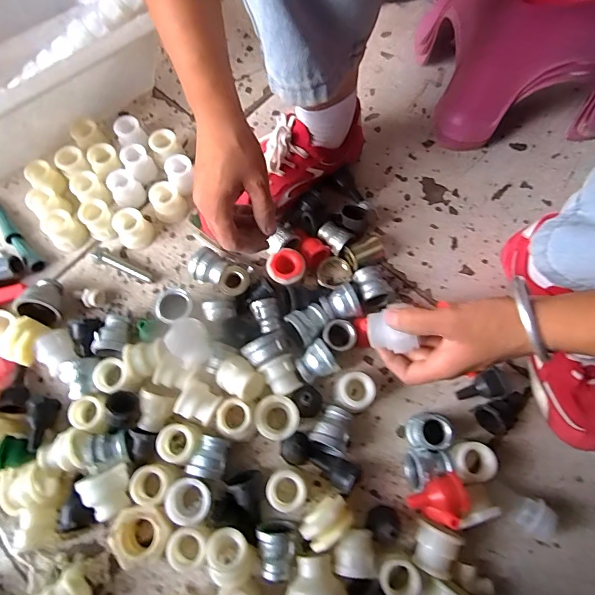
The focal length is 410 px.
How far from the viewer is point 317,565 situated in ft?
1.232

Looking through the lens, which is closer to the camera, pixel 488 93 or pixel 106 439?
pixel 106 439

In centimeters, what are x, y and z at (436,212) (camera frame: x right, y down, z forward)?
(18.0, -11.1, 53.9)

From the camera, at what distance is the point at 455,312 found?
307mm

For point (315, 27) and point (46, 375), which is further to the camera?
point (46, 375)

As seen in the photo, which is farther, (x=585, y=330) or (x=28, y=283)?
(x=28, y=283)

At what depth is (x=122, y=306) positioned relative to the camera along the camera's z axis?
49.2cm

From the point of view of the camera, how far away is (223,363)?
1.433 feet

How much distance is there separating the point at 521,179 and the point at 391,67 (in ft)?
0.823

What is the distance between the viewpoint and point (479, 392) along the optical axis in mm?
444

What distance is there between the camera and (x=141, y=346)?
44.1 centimetres

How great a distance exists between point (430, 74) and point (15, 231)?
0.617 meters

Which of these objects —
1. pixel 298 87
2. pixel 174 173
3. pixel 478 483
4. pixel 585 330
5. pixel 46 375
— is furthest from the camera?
pixel 174 173

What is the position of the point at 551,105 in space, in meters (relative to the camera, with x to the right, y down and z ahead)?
(0.357, -0.270, 0.589)

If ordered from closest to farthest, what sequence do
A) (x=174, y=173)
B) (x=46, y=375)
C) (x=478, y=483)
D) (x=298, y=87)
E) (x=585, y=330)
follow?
(x=585, y=330)
(x=298, y=87)
(x=478, y=483)
(x=46, y=375)
(x=174, y=173)

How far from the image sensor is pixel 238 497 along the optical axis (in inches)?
15.76

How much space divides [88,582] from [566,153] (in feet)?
2.493

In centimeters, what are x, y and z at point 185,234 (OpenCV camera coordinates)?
(-14.4, -8.1, 52.4)

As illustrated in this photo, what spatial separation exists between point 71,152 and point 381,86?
44.1 cm

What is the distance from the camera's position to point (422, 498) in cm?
38.4

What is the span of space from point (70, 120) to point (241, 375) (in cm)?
41.3

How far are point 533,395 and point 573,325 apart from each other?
0.198m

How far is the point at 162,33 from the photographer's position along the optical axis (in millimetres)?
323
